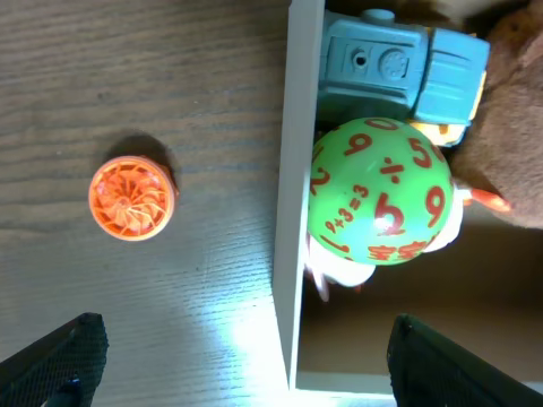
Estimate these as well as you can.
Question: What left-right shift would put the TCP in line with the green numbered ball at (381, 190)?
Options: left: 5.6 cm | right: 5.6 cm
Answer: right: 5.6 cm

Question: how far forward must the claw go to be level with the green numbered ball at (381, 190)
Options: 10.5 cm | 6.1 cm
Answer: 6.1 cm

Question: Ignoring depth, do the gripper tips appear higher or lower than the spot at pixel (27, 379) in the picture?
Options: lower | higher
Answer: higher

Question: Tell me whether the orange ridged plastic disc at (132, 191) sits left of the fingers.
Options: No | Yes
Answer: Yes

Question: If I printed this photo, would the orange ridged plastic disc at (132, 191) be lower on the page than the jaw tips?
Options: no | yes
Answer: no

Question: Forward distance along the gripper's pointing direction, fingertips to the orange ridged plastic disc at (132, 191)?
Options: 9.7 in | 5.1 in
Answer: 5.1 in

